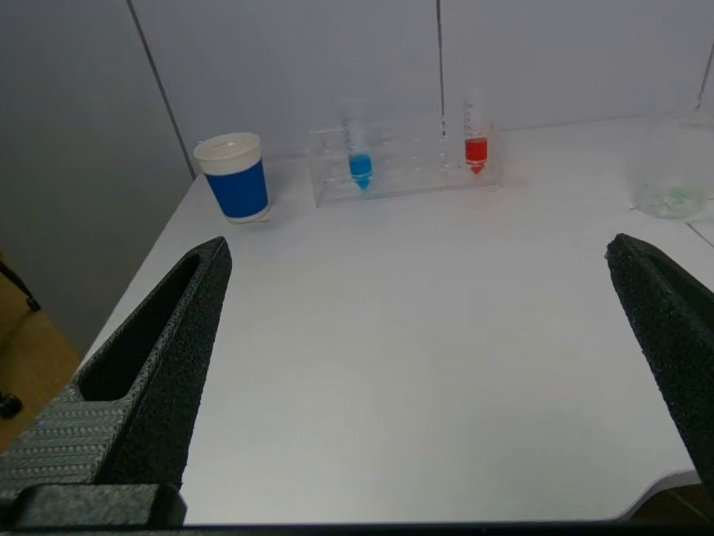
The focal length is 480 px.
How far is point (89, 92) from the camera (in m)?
0.71
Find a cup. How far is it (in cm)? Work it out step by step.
Location: (224, 153)
Edges: (224, 135), (239, 222)
Size in the image = sqrt((239 - 224)^2 + (222 - 135)^2) = 88 px
Real size: about 10.9 cm
Distance from the camera = focal length * real size / size in the image = 480 * 10.9 / 88 = 59.5 cm
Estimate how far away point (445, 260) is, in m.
0.49
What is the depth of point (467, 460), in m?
0.32
